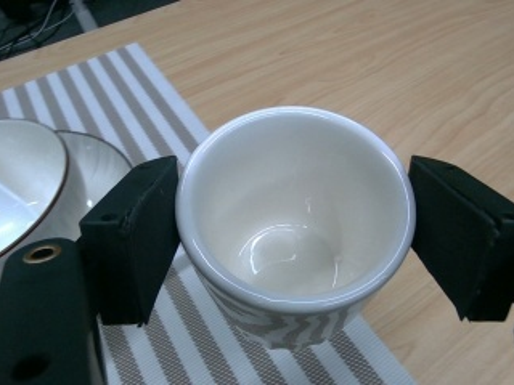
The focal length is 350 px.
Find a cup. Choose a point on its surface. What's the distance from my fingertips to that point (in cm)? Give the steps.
Where the fingertips would meet: pixel (288, 177), depth ~ 10.8 cm
Cup: pixel (294, 204), depth ~ 14.1 cm
Forward = object depth - fingertip depth = 14.1 - 10.8 = 3.3 cm
Right of the fingertips ~ 0.4 cm
Down from the fingertips ~ 0.9 cm
Distance = sqrt(forward**2 + right**2 + down**2) = sqrt(3.3**2 + 0.4**2 + 0.9**2) = 3.4 cm
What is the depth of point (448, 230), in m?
0.086
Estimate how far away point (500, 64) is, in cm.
36.0
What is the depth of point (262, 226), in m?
0.145
